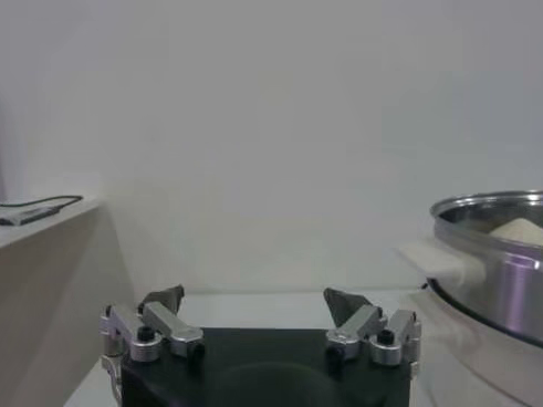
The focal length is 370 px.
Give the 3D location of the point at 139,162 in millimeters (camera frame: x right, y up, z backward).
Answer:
(-252, 79, -680)

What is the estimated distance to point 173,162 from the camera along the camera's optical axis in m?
0.680

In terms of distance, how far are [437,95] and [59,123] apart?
70.2 centimetres

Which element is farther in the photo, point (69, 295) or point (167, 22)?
point (69, 295)

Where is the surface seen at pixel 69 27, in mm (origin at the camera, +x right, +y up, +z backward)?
(-377, 329, -650)

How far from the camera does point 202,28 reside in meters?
0.652

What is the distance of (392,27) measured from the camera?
25.84 inches

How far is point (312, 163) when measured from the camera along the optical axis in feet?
2.240

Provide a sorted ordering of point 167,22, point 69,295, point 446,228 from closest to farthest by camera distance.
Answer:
point 446,228 → point 167,22 → point 69,295

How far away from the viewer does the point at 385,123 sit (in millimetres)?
676

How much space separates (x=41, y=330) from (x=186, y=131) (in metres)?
0.520

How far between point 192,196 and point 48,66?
36.9 centimetres

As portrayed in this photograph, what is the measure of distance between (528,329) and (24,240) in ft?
2.639

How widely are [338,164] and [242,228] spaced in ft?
0.704

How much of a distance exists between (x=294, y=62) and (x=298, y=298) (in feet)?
1.390

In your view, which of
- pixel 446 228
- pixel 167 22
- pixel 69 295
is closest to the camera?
pixel 446 228

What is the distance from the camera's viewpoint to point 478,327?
0.307 meters

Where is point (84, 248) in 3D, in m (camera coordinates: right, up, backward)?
(-0.376, -0.090, -0.701)

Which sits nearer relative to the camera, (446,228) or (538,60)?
(446,228)

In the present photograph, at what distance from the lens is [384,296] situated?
66.9 centimetres

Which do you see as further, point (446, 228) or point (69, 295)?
point (69, 295)

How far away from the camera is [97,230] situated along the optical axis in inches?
27.45

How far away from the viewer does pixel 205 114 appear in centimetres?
67.0
